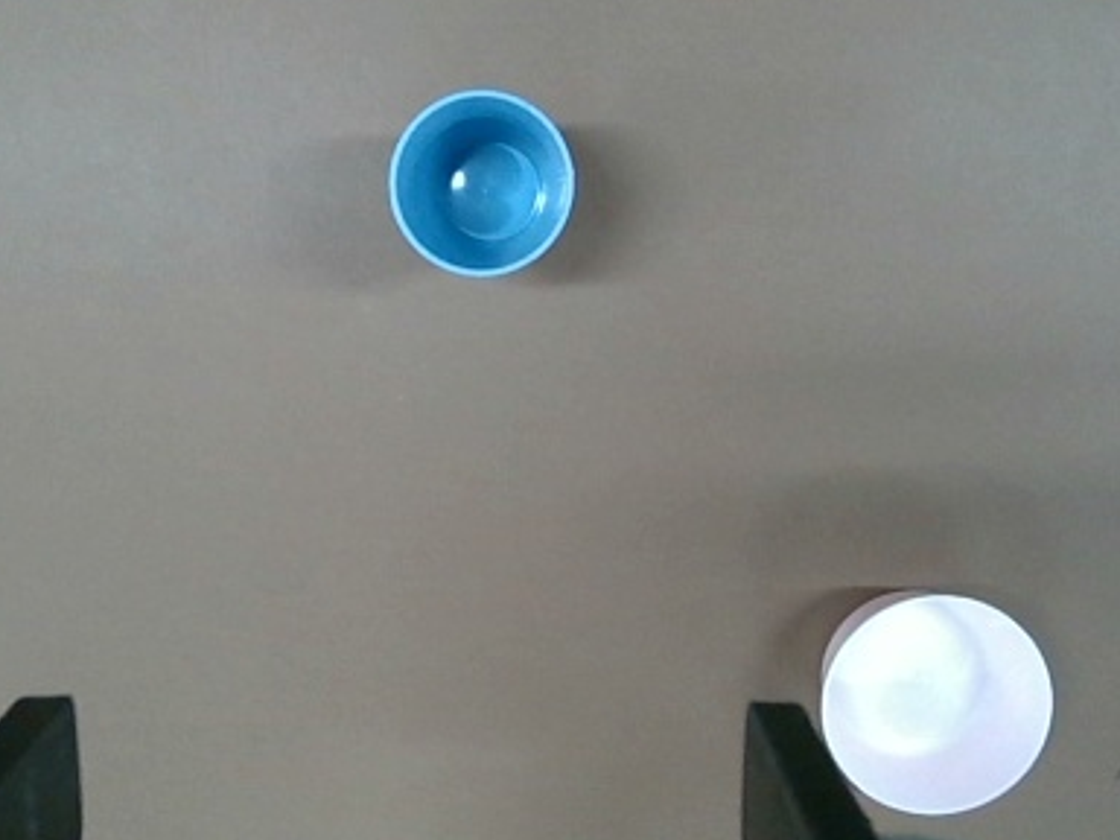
I need the width of the pink bowl seen at (937, 698). Tell me briefly.
To grasp the pink bowl seen at (937, 698), the gripper must open about 0.118m.
camera to the pink bowl seen at (937, 698) distance pls
Tell me briefly.
From the lens, the pink bowl seen at (937, 698) is about 0.606m away.
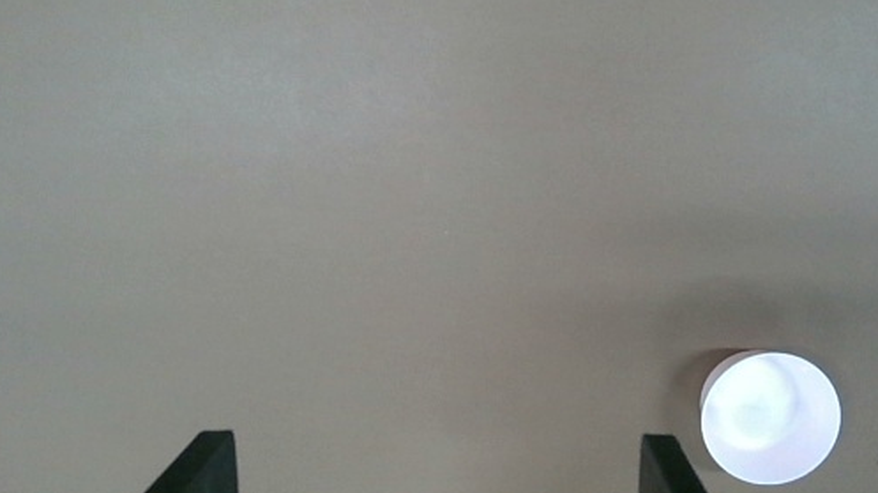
camera to the pink bowl seen at (769, 416) distance pls
Tell me briefly.
From the lens, the pink bowl seen at (769, 416) is about 0.609m away.
